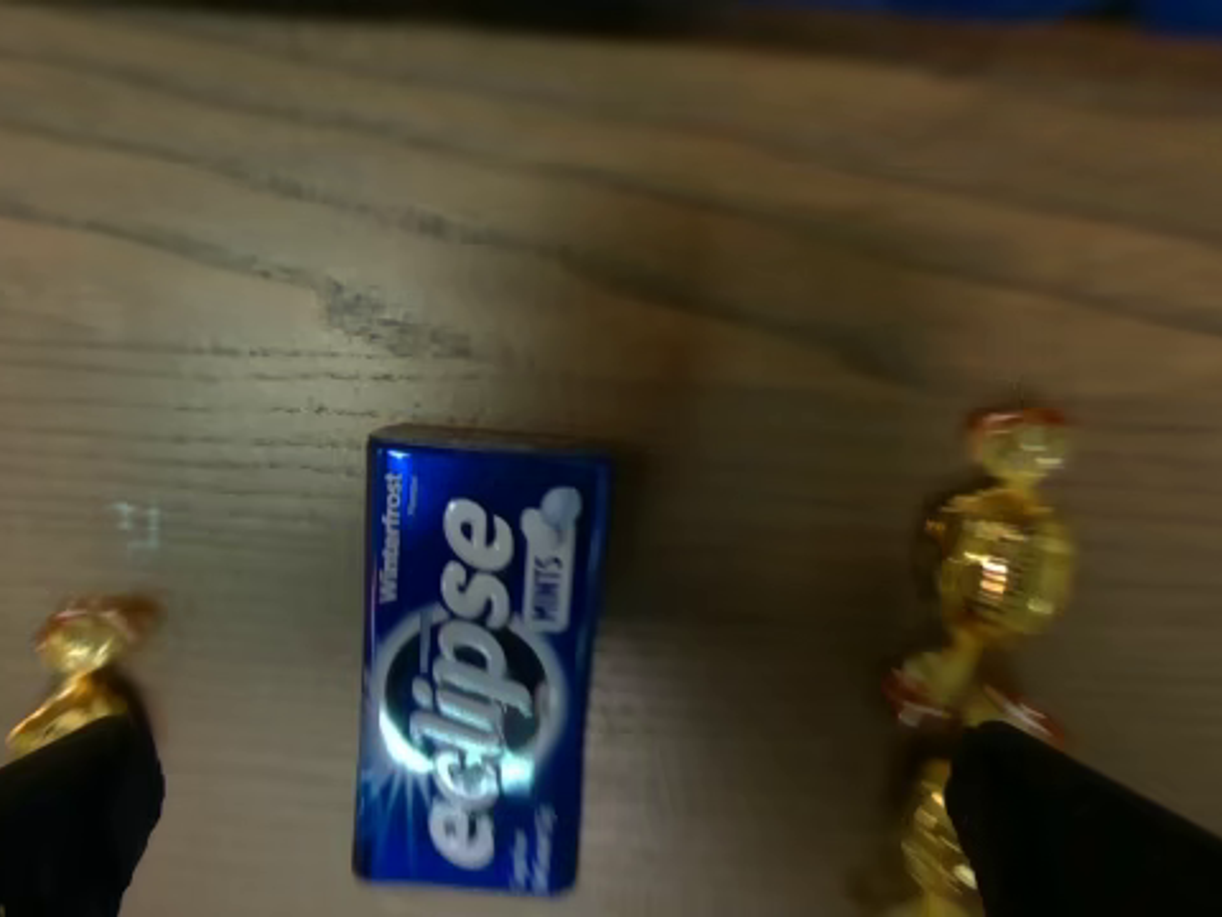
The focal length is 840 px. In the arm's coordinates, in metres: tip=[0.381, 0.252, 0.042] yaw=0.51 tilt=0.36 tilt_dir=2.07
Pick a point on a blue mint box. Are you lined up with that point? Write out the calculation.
Blue mint box: at (487, 505)
Going straight down, the gripper lands at: (573, 631)
Gap right in the image ≈ -0.014 m
Gap up in the image ≈ 0.019 m
Image right, in the arm's axes = (cos(yaw), sin(yaw)) = (cos(0.51), sin(0.51)) = (0.873, 0.488)
Image up, in the arm's axes = (-sin(yaw), cos(yaw)) = (-0.488, 0.873)
Move = gap right * image right + gap up * image up = -0.014 * (0.873, 0.488) + 0.019 * (-0.488, 0.873) = (-0.021, 0.010) m
Goal = tip + move = (0.381, 0.252) + (-0.021, 0.010) = (0.360, 0.262) m
Length of the move = sqrt((-0.021)^2 + 0.010^2) = 0.023 m
Lined up (within 0.02 m)? 0.023 >= 0.02, so no
